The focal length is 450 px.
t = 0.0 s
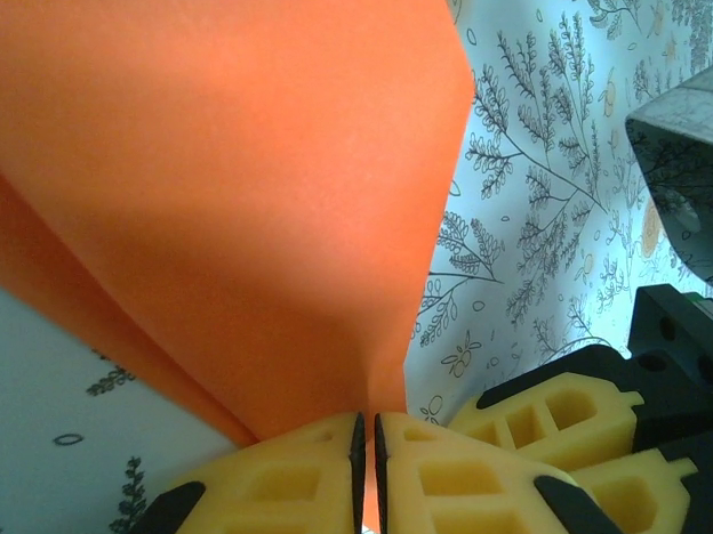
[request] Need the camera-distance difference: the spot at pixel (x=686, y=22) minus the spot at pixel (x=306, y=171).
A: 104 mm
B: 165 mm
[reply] B
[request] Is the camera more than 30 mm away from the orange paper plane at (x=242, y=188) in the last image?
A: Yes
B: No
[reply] A
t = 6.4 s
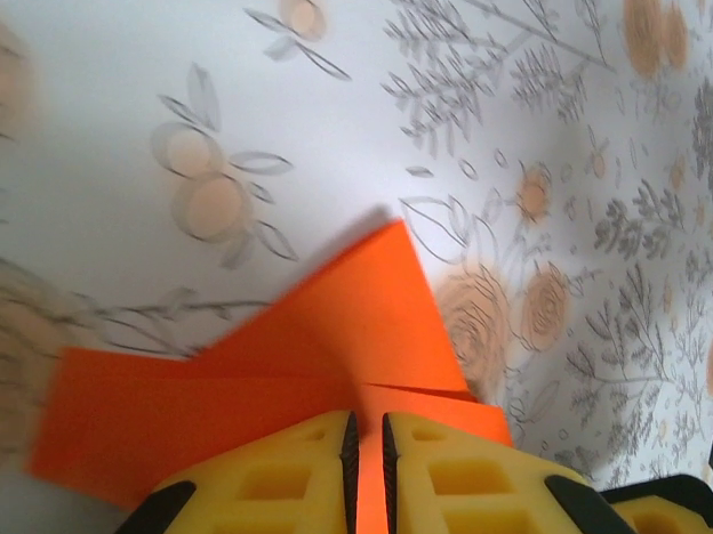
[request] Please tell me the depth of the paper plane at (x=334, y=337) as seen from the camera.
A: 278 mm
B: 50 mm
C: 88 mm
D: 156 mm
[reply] C
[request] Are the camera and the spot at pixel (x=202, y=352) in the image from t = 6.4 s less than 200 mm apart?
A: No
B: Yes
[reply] B
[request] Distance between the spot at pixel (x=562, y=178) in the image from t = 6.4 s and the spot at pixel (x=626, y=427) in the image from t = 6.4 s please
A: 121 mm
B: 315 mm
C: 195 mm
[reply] A
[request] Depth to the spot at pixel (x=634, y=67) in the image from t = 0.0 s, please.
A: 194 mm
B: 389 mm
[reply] A
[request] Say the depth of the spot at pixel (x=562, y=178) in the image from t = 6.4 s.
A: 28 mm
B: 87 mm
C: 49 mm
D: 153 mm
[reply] D
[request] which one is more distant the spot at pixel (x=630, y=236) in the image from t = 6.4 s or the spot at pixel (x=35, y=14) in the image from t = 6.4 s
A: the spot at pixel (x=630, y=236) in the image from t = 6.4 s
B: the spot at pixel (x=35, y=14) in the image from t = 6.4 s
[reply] A
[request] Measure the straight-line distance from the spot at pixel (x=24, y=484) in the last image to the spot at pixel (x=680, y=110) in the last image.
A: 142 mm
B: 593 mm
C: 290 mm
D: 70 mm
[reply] C
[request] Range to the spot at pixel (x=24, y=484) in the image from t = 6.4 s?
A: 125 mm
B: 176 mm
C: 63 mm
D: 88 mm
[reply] C
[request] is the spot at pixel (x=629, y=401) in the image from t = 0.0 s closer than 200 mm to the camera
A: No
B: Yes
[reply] B
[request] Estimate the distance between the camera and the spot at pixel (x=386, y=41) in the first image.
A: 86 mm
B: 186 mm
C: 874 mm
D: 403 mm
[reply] A
